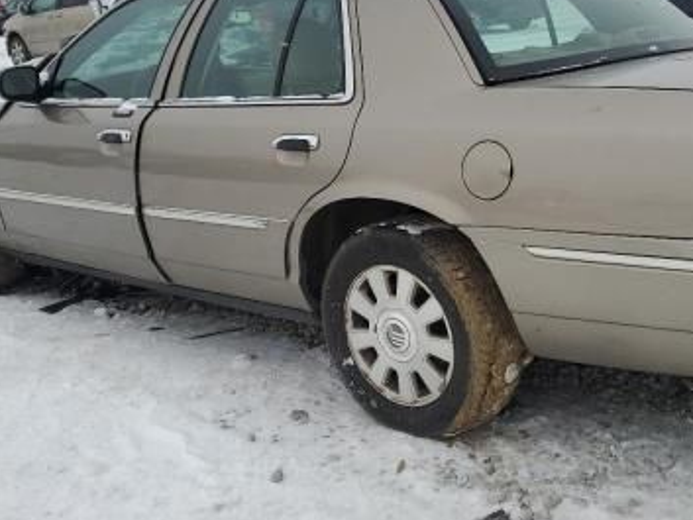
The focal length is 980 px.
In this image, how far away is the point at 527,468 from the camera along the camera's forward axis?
2.82m

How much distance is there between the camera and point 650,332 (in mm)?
2432

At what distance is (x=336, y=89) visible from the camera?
3.09m

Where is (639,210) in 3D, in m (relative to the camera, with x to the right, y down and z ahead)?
(0.72, -0.12, 2.36)

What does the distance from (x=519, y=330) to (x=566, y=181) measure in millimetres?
480

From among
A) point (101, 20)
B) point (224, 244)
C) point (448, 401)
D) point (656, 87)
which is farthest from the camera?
point (101, 20)

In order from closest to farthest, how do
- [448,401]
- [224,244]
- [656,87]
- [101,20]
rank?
[656,87] → [448,401] → [224,244] → [101,20]

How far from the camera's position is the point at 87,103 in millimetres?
4019

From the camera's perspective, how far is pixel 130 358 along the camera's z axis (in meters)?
3.92

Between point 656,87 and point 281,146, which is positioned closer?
point 656,87

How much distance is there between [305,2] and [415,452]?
59.5 inches

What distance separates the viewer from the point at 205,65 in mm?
3569

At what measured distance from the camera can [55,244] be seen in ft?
14.0

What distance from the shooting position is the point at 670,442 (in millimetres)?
2901

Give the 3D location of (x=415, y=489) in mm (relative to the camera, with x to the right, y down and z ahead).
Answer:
(194, 640, 2773)

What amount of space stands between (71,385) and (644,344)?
2150mm

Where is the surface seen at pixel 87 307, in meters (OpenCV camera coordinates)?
(-1.18, 0.21, 4.61)

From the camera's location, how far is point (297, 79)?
3233 mm

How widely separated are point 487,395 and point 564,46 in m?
1.09

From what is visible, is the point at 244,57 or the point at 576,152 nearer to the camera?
the point at 576,152

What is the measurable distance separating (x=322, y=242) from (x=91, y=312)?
1682 mm

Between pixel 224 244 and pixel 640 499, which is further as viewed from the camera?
pixel 224 244

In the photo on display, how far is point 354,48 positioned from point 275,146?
1.33 ft
